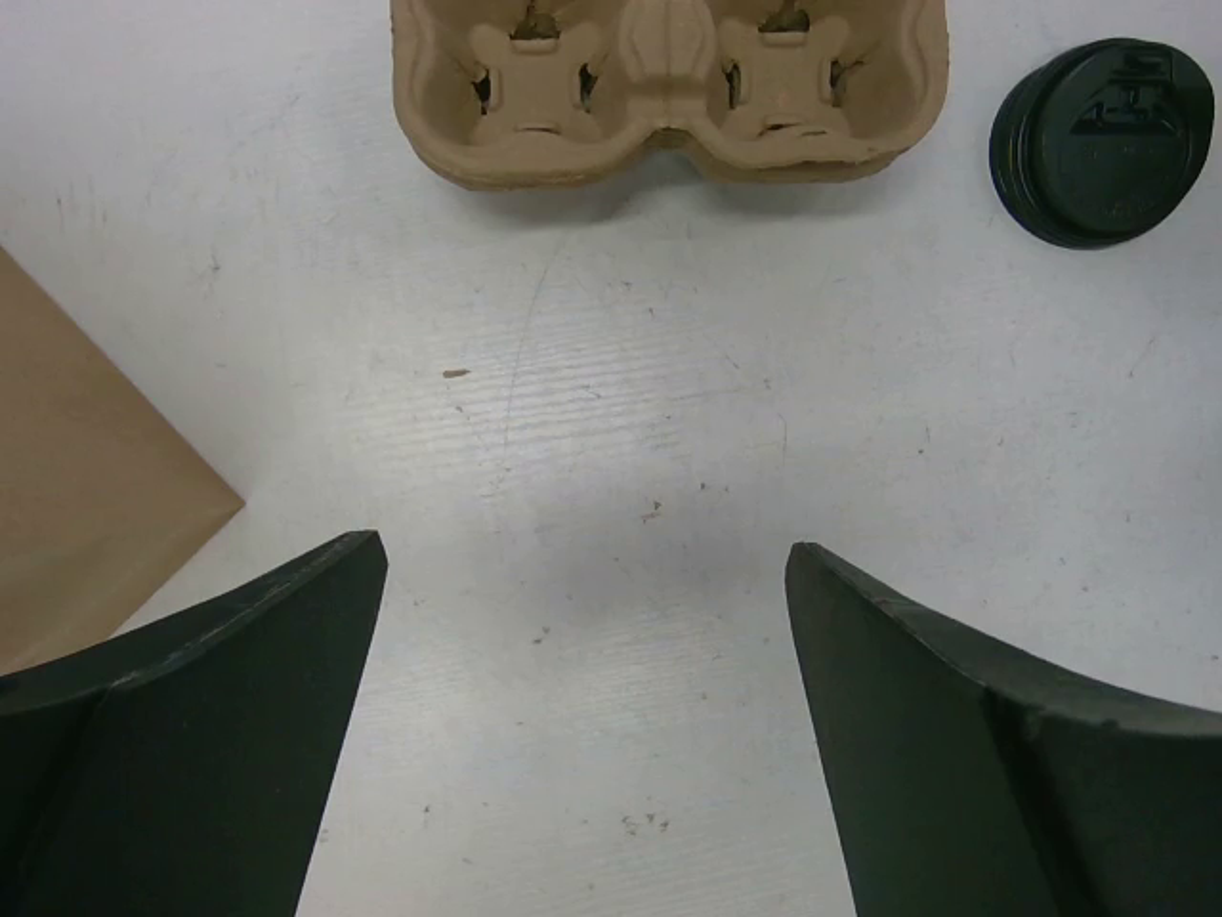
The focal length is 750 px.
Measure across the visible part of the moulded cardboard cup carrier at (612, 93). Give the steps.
True size ≈ 21.2 cm
Endpoints: (394, 93), (946, 93)
Size in pixels = 946 − 394 = 552 px
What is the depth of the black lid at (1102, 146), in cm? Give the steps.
True size ≈ 8.6 cm
Endpoints: (1102, 42), (1102, 245)
Size in pixels = 245 − 42 = 203 px
Depth = focal length × true size / size in pixels = 750 × 8.6 / 203 = 31.8 cm
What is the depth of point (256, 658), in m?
0.099
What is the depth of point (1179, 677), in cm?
36.0
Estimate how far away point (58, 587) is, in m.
0.261
